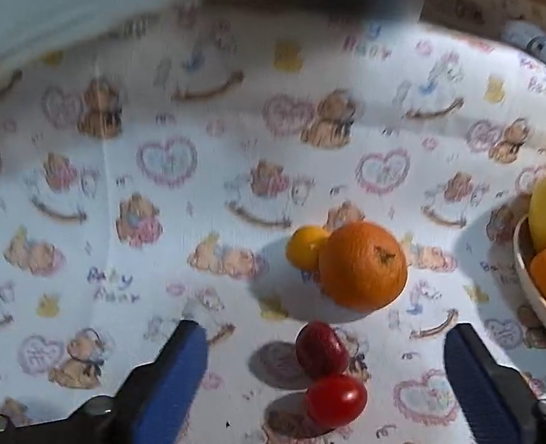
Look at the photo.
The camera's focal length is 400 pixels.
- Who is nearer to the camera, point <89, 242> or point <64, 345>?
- Point <64, 345>.
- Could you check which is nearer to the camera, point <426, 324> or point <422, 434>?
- Point <422, 434>.
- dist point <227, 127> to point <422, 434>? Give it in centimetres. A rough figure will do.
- 19 cm.
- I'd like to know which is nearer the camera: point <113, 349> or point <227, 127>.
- Point <113, 349>.
